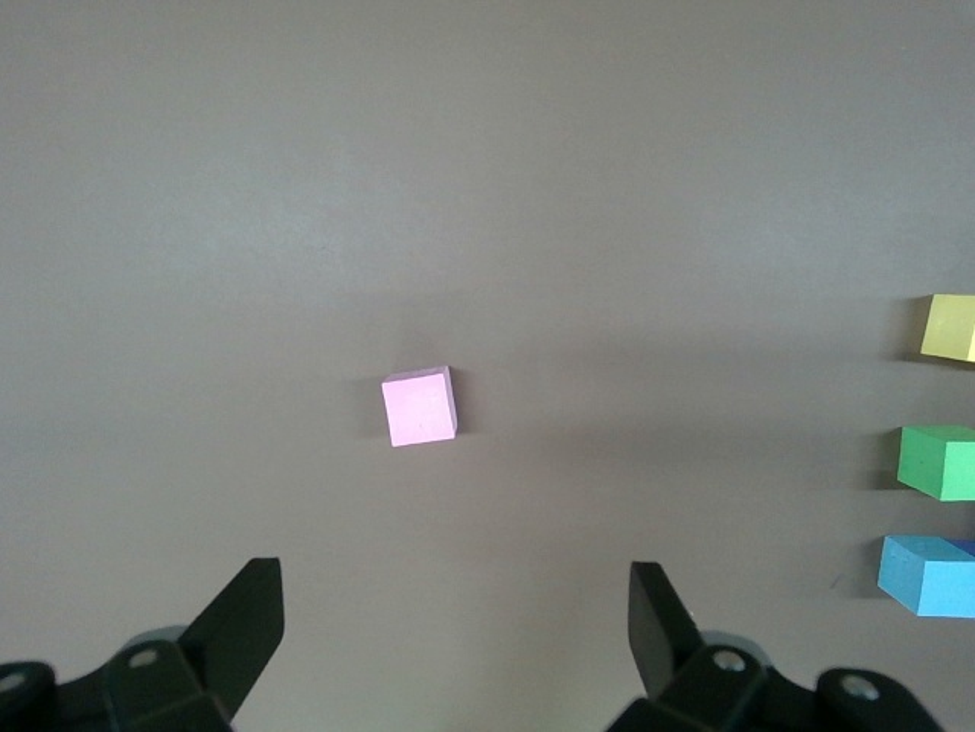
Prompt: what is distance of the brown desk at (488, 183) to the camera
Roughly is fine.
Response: 0.58 m.

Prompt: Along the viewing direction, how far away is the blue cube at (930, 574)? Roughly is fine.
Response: 0.58 m.

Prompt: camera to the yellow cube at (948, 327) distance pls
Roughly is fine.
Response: 0.57 m.

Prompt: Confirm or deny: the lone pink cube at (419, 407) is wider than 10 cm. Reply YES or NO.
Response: NO.

